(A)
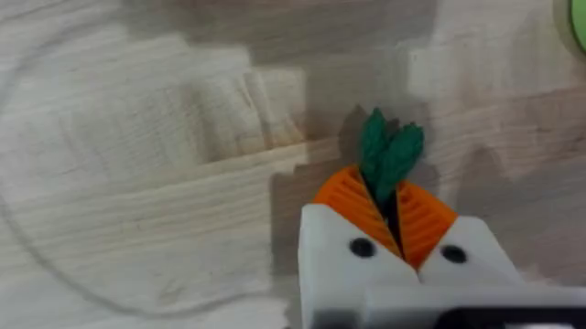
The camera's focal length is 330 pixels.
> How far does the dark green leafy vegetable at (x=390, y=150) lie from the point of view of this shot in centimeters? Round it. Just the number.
19
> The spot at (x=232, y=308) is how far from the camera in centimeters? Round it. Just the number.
23
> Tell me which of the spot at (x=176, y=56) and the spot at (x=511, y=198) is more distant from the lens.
spot at (x=511, y=198)
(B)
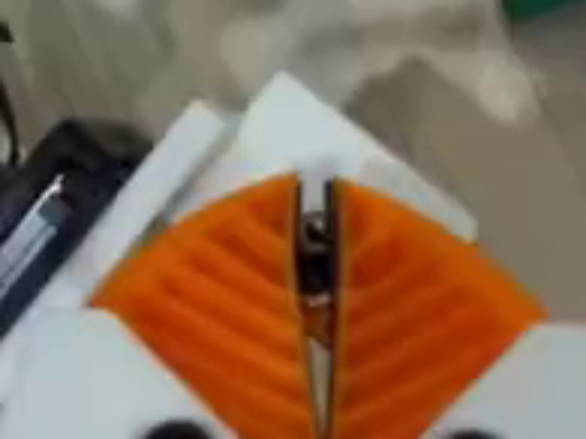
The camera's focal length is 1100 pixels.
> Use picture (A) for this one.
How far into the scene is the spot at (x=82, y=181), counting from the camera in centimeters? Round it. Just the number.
19
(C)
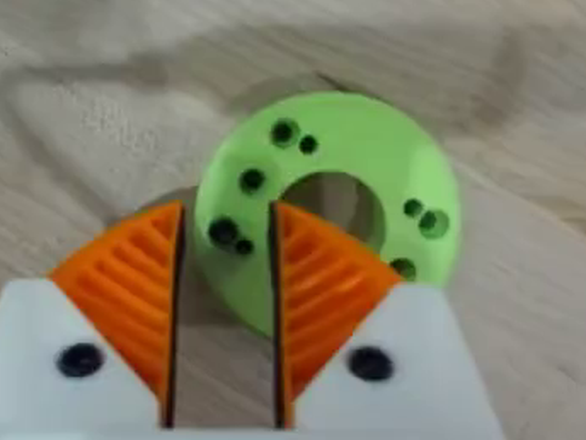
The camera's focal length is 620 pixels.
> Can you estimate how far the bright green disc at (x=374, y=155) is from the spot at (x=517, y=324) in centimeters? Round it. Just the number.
9
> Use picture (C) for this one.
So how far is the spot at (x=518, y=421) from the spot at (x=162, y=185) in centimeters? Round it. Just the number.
16
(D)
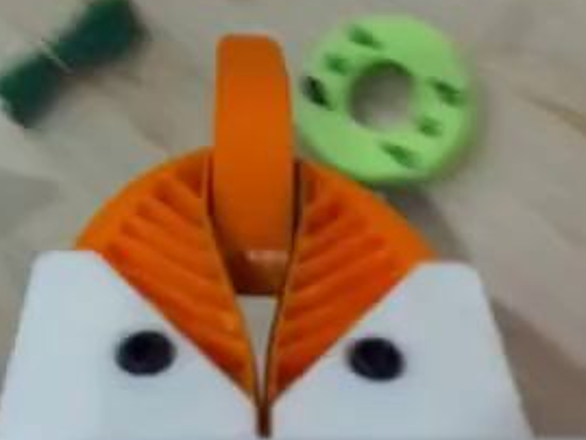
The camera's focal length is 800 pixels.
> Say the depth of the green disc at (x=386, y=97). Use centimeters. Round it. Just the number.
42
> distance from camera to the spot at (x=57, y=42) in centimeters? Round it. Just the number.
45
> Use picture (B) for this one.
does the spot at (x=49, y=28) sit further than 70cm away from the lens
no
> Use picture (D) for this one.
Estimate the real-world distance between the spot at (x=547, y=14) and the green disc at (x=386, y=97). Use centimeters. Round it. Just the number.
9
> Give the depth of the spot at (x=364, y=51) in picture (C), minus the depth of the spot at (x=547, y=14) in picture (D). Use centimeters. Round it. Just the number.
-19
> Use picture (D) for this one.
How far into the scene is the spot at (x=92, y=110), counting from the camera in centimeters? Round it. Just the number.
46
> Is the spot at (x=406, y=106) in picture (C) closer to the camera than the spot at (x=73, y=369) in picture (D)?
no
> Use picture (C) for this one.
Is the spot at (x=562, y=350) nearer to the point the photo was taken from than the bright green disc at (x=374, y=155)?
no
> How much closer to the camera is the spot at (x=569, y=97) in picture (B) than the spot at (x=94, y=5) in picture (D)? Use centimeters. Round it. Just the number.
7
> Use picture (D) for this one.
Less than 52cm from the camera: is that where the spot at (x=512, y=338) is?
yes
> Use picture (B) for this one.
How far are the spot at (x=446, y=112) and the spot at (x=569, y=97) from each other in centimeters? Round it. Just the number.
4
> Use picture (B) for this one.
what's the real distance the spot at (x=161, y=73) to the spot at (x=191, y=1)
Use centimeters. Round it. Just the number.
3
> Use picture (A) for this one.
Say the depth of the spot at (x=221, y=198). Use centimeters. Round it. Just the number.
20
